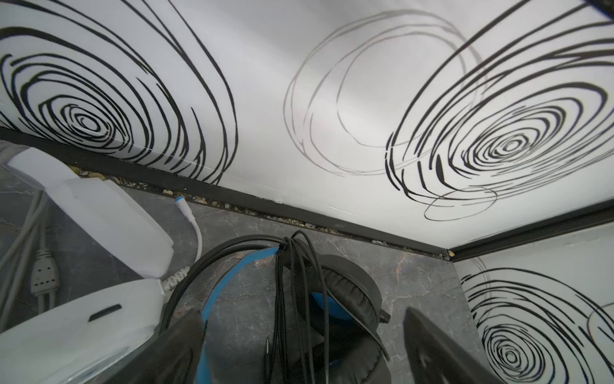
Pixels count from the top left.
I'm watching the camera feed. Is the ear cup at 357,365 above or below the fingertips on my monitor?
The ear cup at 357,365 appears below the fingertips in the camera image.

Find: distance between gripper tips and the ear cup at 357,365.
About 133 mm from the ear cup at 357,365.

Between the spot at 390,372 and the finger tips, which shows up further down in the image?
In the image, the spot at 390,372 appears further down.

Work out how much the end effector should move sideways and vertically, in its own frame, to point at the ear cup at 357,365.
The gripper should go 46 mm to the right and 118 mm down.

